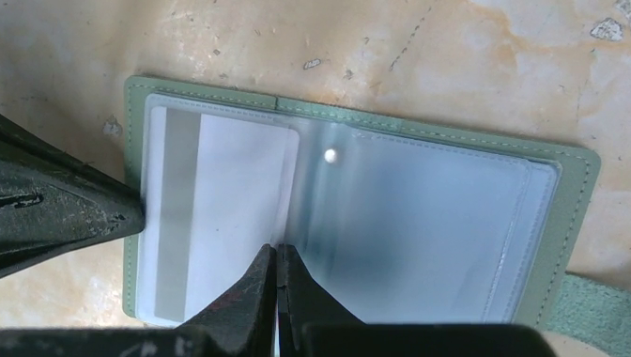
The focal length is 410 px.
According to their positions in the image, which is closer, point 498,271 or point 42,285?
point 498,271

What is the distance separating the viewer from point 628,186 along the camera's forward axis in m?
0.128

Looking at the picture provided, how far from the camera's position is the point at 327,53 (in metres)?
0.137

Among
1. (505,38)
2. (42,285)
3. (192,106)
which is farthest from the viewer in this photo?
(42,285)

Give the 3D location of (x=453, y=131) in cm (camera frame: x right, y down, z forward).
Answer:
(4.4, -1.5, 13.4)

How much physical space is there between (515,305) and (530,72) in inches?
3.04

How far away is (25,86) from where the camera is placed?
6.43 inches

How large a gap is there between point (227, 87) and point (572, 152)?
0.375ft

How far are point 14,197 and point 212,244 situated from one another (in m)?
0.069

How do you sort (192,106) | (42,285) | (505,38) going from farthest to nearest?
(42,285) → (192,106) → (505,38)

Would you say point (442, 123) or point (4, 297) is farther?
point (4, 297)

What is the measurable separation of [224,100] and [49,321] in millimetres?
146

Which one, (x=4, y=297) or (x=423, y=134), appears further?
(x=4, y=297)

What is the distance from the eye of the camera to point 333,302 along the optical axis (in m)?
0.089

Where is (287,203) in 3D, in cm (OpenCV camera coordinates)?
(-1.0, 0.9, 14.9)

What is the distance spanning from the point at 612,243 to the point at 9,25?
0.771 feet

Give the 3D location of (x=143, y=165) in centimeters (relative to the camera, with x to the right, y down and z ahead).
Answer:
(-6.9, -0.5, 15.8)

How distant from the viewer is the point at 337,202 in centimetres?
14.7

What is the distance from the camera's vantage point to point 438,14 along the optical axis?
12.9 centimetres

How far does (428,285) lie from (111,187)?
12.0 cm

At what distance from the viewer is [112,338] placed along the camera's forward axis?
0.103 ft

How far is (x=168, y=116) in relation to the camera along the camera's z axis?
15.1 centimetres

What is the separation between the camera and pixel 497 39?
0.127 m
